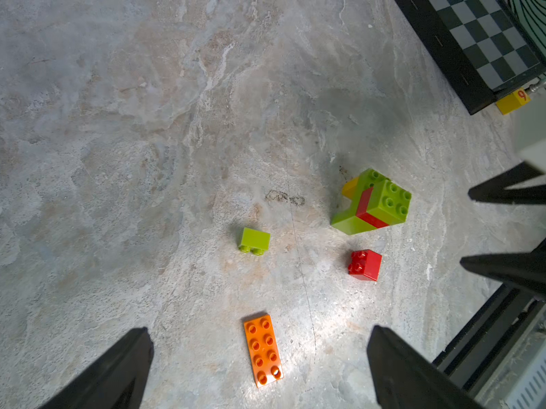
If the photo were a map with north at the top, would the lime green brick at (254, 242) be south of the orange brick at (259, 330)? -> No
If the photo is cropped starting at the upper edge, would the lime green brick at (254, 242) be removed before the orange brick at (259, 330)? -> Yes
